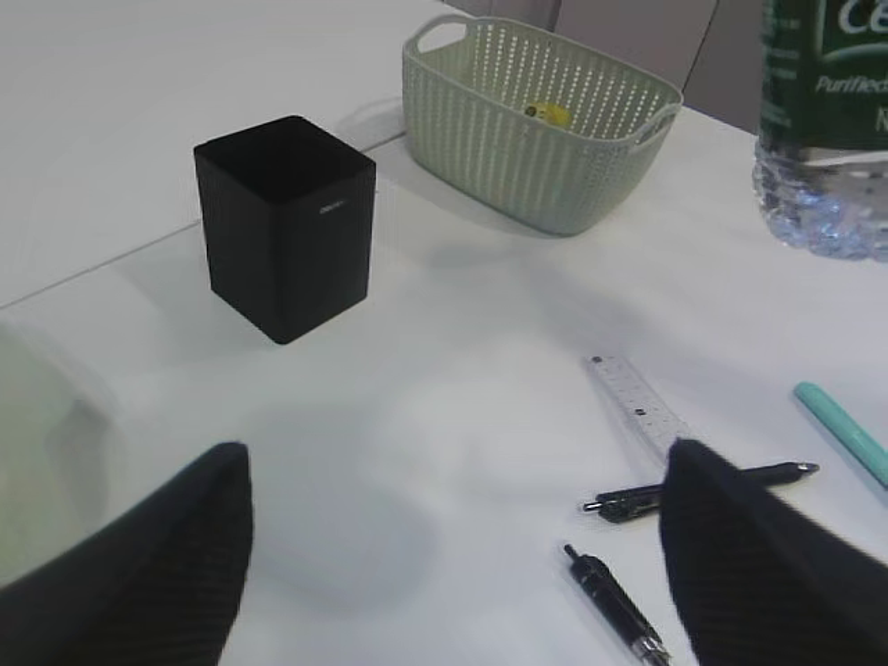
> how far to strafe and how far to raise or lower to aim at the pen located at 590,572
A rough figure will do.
6 centimetres to the right / 16 centimetres down.
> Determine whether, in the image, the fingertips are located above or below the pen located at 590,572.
Above.
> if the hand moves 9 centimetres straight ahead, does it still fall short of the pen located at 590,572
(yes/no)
Yes.
